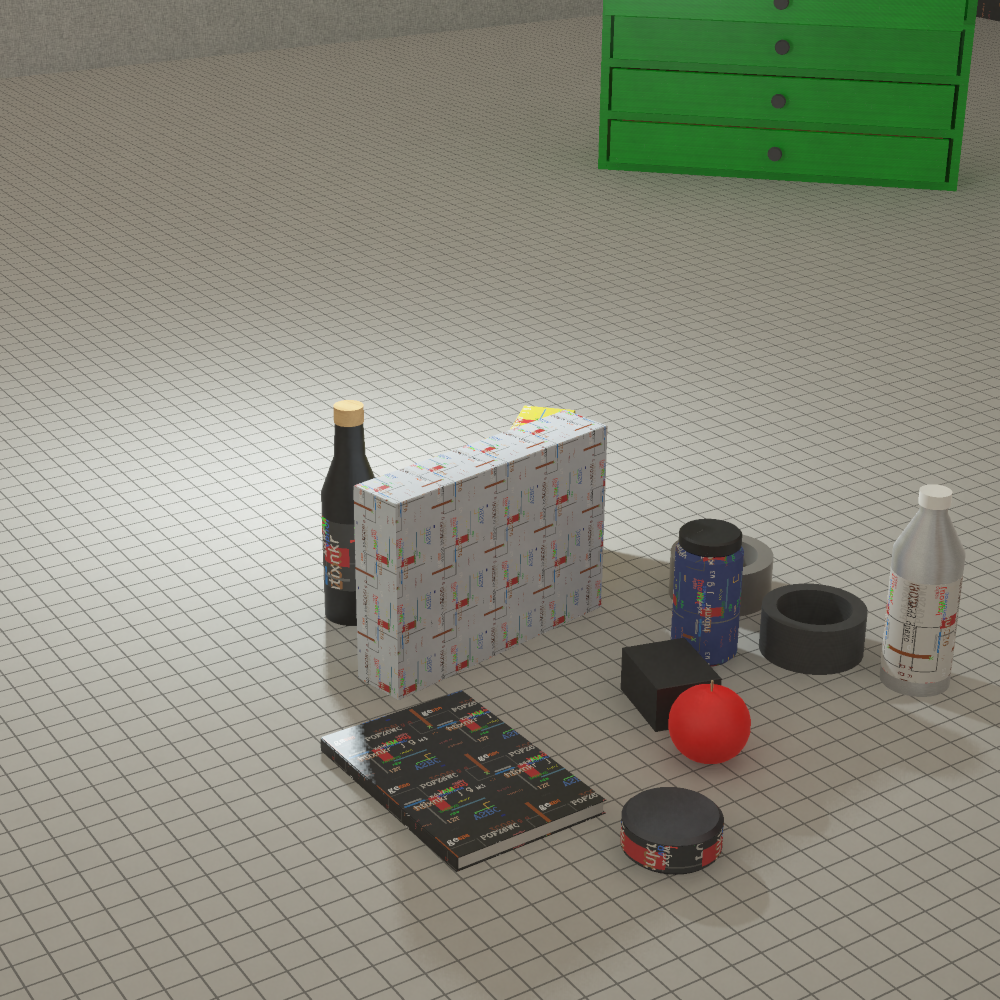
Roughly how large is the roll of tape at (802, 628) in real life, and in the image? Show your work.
Physical span ≈ 10.3 cm
Edge pixels: (760, 625), (865, 633)
Span in the image = sqrt((865 - 760)^2 + (633 - 625)^2) = 105 px
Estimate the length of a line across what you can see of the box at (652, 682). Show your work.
Physical span ≈ 7.8 cm
Edge pixels: (631, 701), (692, 648)
Span in the image = sqrt((692 - 631)^2 + (701 - 648)^2) = 81 px
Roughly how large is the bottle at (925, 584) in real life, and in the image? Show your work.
Physical span ≈ 20.7 cm
Edge pixels: (912, 695), (937, 485)
Span in the image = sqrt((937 - 912)^2 + (695 - 485)^2) = 211 px
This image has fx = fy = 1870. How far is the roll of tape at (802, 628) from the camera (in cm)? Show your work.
Distance from the camera = focal length * physical span / span in the image = 1870 * 10.3 / 105 = 183.4 cm
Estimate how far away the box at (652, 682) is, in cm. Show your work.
Distance from the camera = focal length * physical span / span in the image = 1870 * 7.8 / 81 = 180.1 cm
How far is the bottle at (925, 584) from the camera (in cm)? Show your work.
Distance from the camera = focal length * physical span / span in the image = 1870 * 20.7 / 211 = 183.5 cm
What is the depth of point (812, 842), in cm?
157.6
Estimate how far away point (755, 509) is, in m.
2.194
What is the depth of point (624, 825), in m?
1.544
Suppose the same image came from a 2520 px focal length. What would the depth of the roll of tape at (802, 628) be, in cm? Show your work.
Distance from the camera = focal length * physical span / span in the image = 2520 * 10.3 / 105 = 247.2 cm
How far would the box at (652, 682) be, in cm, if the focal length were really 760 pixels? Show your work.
Distance from the camera = focal length * physical span / span in the image = 760 * 7.8 / 81 = 73.2 cm
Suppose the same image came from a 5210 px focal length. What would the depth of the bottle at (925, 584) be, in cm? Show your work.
Distance from the camera = focal length * physical span / span in the image = 5210 * 20.7 / 211 = 511.1 cm
